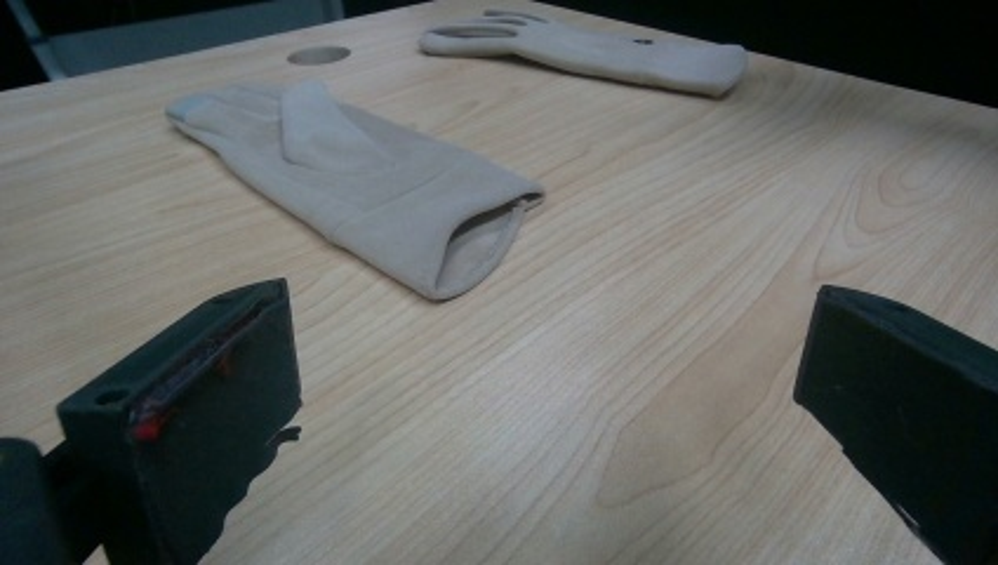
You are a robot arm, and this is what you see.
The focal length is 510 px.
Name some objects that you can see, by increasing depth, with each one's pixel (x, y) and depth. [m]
1. beige fabric glove: [436, 217], 0.229 m
2. beige fabric glove: [669, 64], 0.344 m

